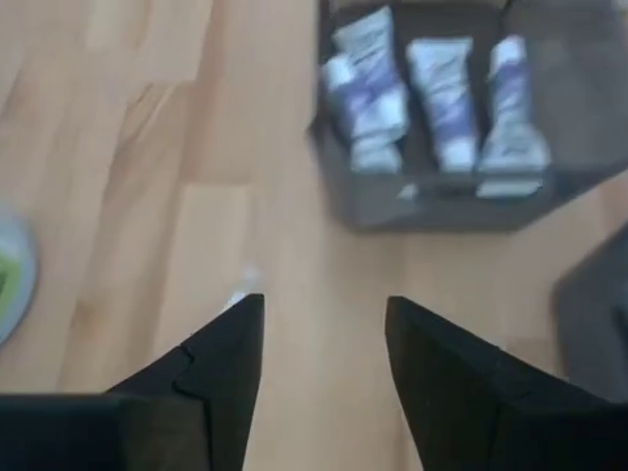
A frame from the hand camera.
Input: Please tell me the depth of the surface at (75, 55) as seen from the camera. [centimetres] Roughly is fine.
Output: 30 centimetres
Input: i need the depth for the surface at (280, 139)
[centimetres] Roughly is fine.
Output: 27 centimetres
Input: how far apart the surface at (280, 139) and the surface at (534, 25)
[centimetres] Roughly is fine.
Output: 18 centimetres
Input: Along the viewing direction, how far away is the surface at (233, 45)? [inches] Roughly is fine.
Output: 12 inches
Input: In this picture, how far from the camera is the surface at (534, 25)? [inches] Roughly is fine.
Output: 11 inches
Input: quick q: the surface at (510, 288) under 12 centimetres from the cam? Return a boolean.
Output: false
